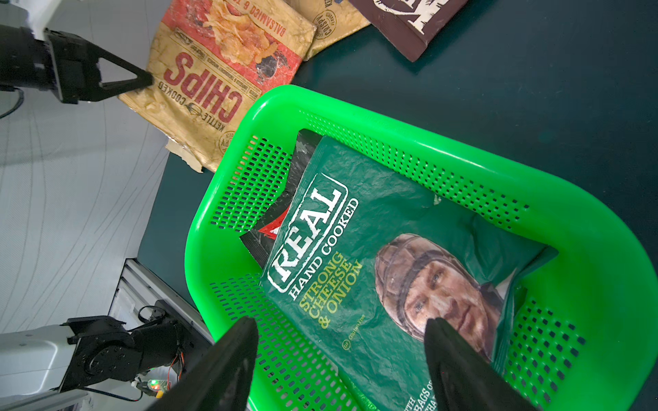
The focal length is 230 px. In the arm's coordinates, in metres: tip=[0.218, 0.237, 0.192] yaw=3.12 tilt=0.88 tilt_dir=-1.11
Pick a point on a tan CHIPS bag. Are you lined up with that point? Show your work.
Tan CHIPS bag: at (229, 49)
Where the gripper would land if lowered vertically: (407, 302)
Gap right in the image ≈ -0.240 m
Gap up in the image ≈ 0.341 m
Image right, in the arm's axes = (cos(yaw), sin(yaw)) = (cos(3.12), sin(3.12)) = (-1.000, 0.022)
Image up, in the arm's axes = (-sin(yaw), cos(yaw)) = (-0.022, -1.000)
Move = gap right × image right + gap up × image up = -0.240 × (-1.000, 0.022) + 0.341 × (-0.022, -1.000) = (0.232, -0.346) m
Goal = tip + move = (0.218, 0.237) + (0.232, -0.346) = (0.450, -0.109) m
Length of the move = √(0.232² + (-0.346)²) = 0.417 m
Lined up (within 0.02 m)? 0.417 ≥ 0.02, so no
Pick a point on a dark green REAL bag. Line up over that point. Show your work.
Dark green REAL bag: at (385, 259)
Where the gripper would land if lowered vertically: (407, 302)
Gap right in the image ≈ -0.020 m
Gap up in the image ≈ 0.036 m
Image right, in the arm's axes = (cos(yaw), sin(yaw)) = (cos(3.12), sin(3.12)) = (-1.000, 0.022)
Image up, in the arm's axes = (-sin(yaw), cos(yaw)) = (-0.022, -1.000)
Move = gap right × image right + gap up × image up = -0.020 × (-1.000, 0.022) + 0.036 × (-0.022, -1.000) = (0.019, -0.036) m
Goal = tip + move = (0.218, 0.237) + (0.019, -0.036) = (0.237, 0.201) m
Length of the move = √(0.019² + (-0.036)²) = 0.041 m
Lined up already (within 0.02 m)? 0.041 ≥ 0.02, so no
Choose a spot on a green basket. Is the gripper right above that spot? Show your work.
Green basket: at (583, 348)
Where the gripper would land if lowered vertically: (407, 302)
Gap right in the image ≈ 0.099 m
Gap up in the image ≈ -0.014 m
Image right, in the arm's axes = (cos(yaw), sin(yaw)) = (cos(3.12), sin(3.12)) = (-1.000, 0.022)
Image up, in the arm's axes = (-sin(yaw), cos(yaw)) = (-0.022, -1.000)
Move = gap right × image right + gap up × image up = 0.099 × (-1.000, 0.022) + (-0.014) × (-0.022, -1.000) = (-0.099, 0.016) m
Goal = tip + move = (0.218, 0.237) + (-0.099, 0.016) = (0.119, 0.253) m
Length of the move = √((-0.099)² + 0.016²) = 0.100 m
Lined up (within 0.02 m)? 0.100 ≥ 0.02, so no
